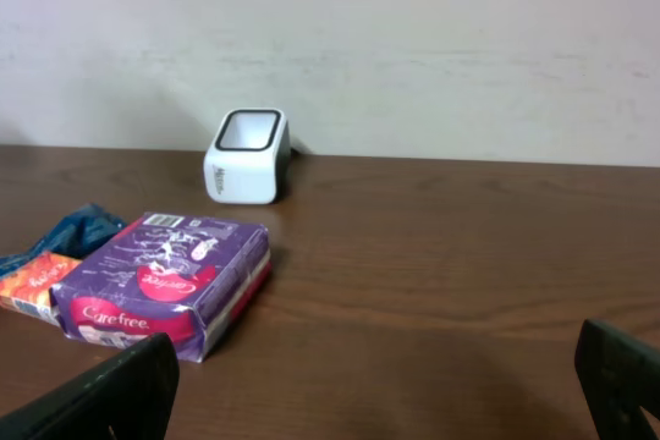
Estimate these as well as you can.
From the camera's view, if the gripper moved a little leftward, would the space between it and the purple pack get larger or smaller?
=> Smaller
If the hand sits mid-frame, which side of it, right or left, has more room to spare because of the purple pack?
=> Right
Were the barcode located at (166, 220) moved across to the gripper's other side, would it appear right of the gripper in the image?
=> Yes
